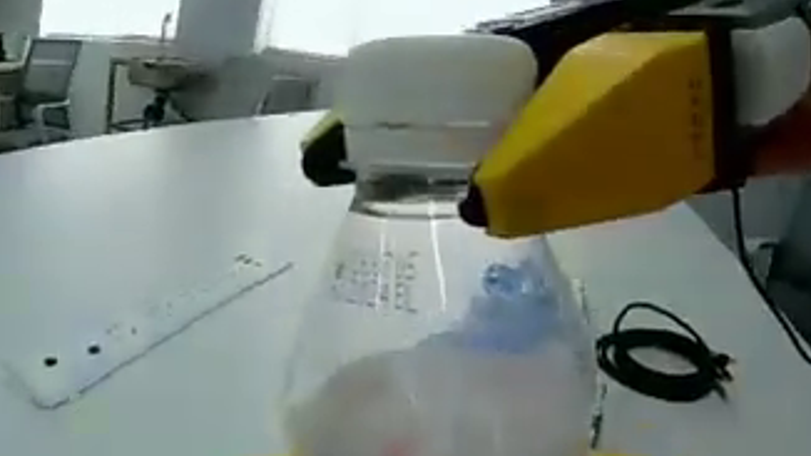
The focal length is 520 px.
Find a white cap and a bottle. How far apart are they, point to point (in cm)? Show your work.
White cap: at (424, 98), depth ≈ 7.6 cm
Bottle: at (441, 365), depth ≈ 7.3 cm
Difference across the image ≈ 3.9 cm
Depth difference = 7.6 - 7.3 = 0.3 cm
Distance = √(difference across the image² + depth difference²) = √(3.9² + 0.3²) = 3.9 cm
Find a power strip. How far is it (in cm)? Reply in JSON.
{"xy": [70, 370], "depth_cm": 25.8}
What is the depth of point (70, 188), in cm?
55.7
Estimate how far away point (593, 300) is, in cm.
53.6
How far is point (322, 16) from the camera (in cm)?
265.3
